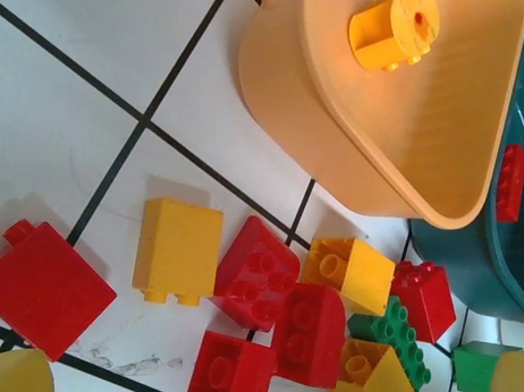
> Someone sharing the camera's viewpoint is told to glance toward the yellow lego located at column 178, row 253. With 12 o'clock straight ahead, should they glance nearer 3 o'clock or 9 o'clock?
9 o'clock
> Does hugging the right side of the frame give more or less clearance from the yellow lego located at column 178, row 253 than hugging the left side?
more
